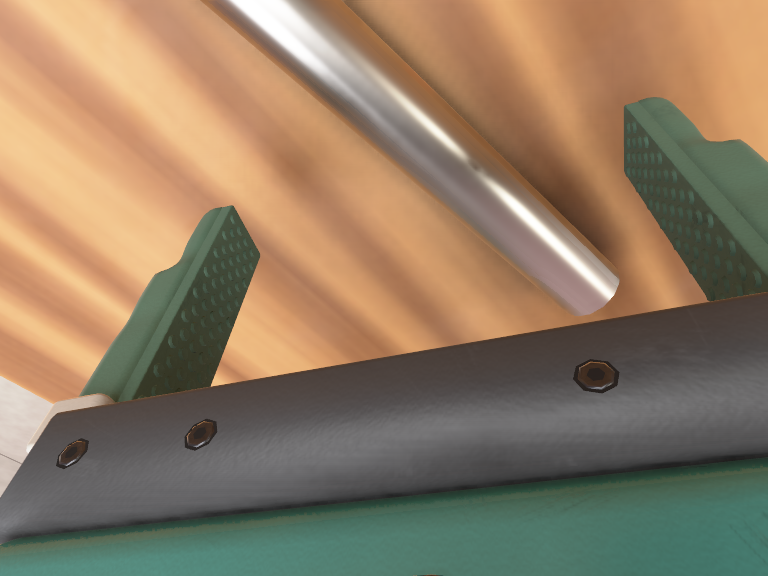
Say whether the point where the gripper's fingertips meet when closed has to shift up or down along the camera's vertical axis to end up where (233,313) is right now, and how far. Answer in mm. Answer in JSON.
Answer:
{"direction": "down", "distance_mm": 36}

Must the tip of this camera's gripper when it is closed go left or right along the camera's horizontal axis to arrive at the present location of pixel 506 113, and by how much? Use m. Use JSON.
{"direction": "right", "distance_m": 0.028}

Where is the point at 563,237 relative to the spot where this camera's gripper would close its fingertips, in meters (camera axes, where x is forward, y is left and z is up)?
(0.018, -0.048, -0.012)

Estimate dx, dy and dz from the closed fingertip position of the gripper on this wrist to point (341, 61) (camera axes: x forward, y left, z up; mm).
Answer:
(-18, 21, 29)

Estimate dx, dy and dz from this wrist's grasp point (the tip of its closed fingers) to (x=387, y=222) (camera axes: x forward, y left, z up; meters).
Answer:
(0.040, 0.009, -0.005)

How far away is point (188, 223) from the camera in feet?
0.64

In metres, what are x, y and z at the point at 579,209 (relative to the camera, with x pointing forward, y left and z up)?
(0.183, -0.069, 0.028)

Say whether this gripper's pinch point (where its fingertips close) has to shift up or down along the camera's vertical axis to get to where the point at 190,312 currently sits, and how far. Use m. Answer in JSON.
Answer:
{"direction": "down", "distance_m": 0.035}

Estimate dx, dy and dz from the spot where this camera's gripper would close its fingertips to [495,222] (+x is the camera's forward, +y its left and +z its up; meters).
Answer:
(0.011, -0.024, -0.008)

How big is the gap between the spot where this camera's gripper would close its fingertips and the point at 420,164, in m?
0.007

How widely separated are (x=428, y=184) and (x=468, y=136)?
1.8 centimetres

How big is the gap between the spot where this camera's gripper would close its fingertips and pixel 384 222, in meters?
0.04

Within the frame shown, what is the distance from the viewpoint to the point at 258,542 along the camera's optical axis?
5.4 cm

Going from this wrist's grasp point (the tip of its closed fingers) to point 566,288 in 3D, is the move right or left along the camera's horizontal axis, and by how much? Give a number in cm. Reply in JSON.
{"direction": "right", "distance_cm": 5.2}

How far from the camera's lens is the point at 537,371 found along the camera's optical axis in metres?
0.06

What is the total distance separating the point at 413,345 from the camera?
23.1 cm

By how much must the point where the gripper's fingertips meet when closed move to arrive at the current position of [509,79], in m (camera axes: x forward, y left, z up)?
(0.006, -0.027, 0.034)

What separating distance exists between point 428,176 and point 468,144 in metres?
0.01

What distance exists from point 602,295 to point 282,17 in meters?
0.13

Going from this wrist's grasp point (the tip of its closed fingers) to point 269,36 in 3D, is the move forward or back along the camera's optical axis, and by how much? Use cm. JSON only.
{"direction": "back", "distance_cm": 2.1}
